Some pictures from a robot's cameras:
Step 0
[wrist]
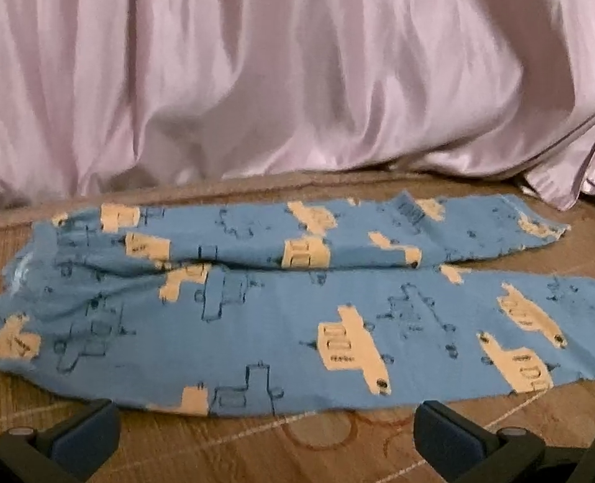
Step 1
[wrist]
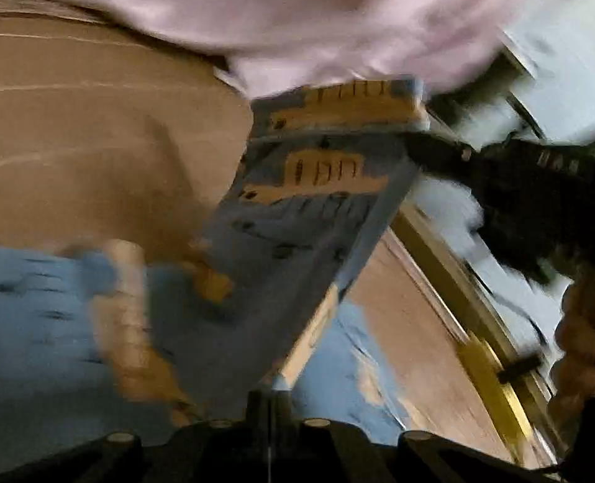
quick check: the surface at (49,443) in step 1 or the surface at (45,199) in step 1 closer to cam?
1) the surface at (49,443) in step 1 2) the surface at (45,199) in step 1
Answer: 1
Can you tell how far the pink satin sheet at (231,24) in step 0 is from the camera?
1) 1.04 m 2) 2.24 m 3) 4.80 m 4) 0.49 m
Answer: 4
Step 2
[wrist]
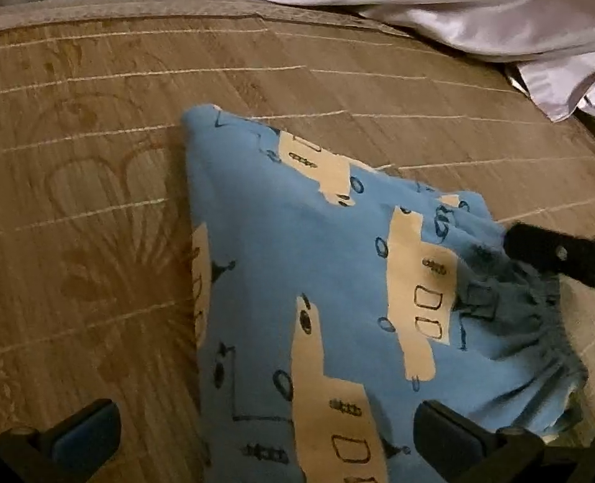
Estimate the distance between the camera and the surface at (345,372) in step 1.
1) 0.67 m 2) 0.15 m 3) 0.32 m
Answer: 3
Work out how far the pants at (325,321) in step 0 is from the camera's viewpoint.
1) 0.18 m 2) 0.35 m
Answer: 2
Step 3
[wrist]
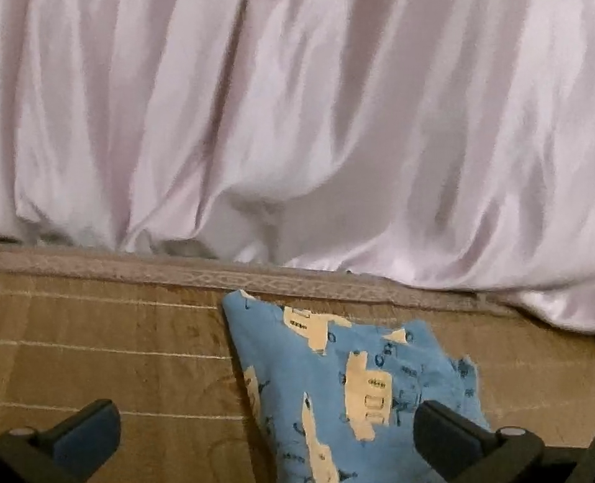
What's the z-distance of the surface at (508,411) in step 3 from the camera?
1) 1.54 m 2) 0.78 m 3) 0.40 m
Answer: 3
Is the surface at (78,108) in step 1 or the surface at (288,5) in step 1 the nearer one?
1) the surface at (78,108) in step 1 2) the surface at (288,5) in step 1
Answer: 1
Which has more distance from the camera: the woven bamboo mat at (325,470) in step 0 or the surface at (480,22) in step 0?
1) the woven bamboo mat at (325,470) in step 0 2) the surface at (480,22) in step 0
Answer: 2
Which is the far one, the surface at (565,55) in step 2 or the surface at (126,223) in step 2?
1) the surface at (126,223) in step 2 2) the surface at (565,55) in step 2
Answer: 2
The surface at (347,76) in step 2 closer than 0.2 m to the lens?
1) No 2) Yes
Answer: 1
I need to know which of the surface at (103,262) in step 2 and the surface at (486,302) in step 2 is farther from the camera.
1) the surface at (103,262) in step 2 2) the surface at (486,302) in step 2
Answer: 2
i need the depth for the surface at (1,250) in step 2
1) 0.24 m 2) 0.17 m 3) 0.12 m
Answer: 2
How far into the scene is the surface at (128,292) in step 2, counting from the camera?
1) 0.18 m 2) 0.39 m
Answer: 1
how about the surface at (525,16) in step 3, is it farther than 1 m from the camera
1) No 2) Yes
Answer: 1
